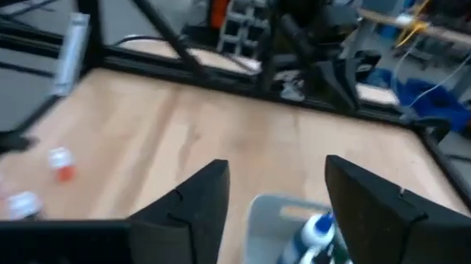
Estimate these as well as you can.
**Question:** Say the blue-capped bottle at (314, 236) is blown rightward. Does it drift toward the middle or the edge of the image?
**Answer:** the edge

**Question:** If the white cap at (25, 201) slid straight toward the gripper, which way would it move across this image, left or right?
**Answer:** right

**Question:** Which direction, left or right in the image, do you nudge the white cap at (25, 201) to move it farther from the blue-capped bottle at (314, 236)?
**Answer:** left

